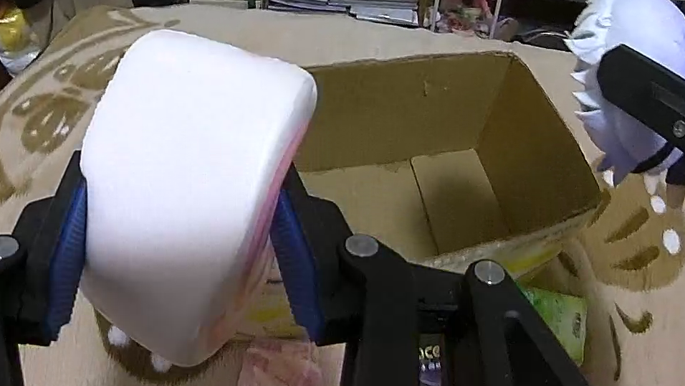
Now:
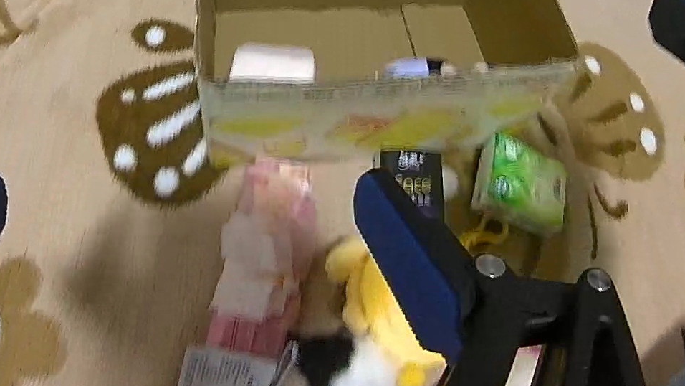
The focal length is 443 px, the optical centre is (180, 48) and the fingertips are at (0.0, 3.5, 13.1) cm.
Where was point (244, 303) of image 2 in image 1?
out of view
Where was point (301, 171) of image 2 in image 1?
[304, 350]
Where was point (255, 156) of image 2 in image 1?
[255, 337]
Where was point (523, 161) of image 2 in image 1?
[541, 306]
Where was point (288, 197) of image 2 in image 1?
[290, 376]
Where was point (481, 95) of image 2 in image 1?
[496, 263]
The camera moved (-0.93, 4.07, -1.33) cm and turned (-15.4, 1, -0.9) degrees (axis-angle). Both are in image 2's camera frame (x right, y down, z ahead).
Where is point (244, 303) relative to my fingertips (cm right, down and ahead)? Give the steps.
In image 1: out of view, so can't triangulate
Depth by eye ≈ 21.6 cm
Right of the camera ≈ 3.6 cm
Down from the camera ≈ 14.3 cm
From the fingertips = (right, down, depth) - fingertips = (3.6, 14.3, 21.6) - (0.0, 3.5, 13.1) = (3.6, 10.8, 8.5) cm
Would closing now pinch that exact spot? no
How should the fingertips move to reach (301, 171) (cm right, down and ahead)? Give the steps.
In image 1: (304, 350)
Lens distortion: too large to triangulate
Depth by eye ≈ 27.3 cm
Right of the camera ≈ 7.8 cm
Down from the camera ≈ 8.1 cm
From the fingertips = (right, down, depth) - fingertips = (7.8, 8.1, 27.3) - (0.0, 3.5, 13.1) = (7.8, 4.6, 14.2) cm
Would closing now pinch that exact spot? no
